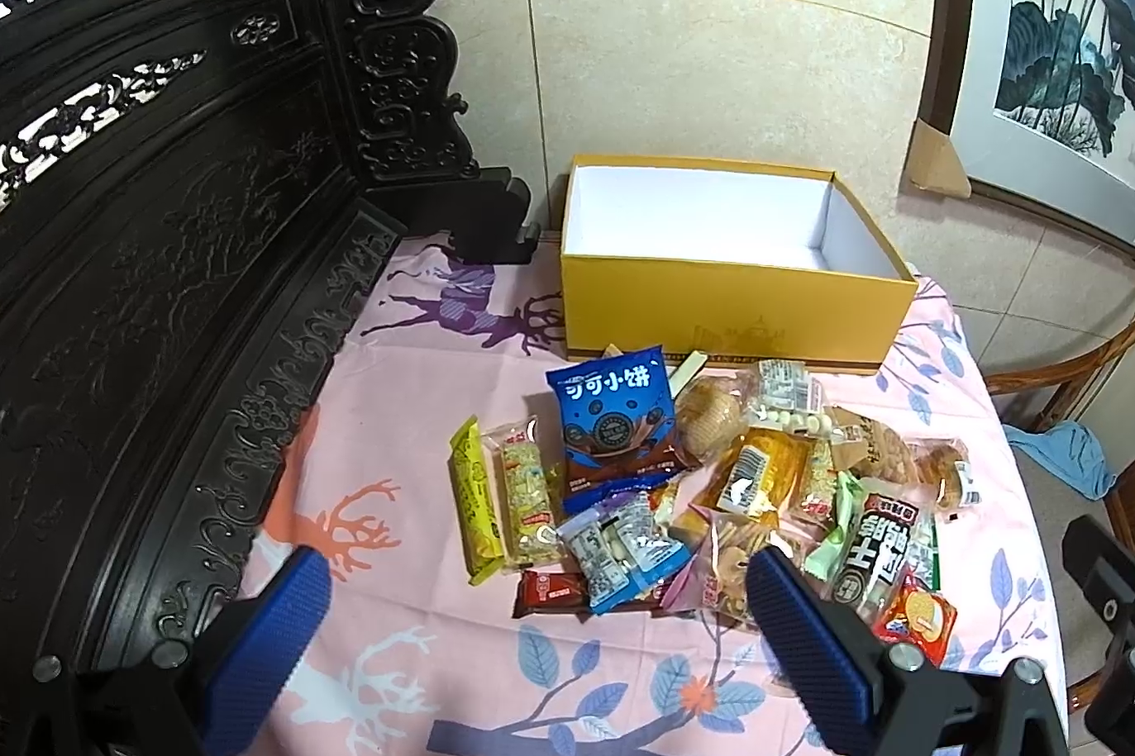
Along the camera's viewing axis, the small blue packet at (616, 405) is 37 cm out.
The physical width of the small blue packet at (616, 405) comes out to 8 cm.
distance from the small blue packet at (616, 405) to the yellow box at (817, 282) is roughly 20 cm
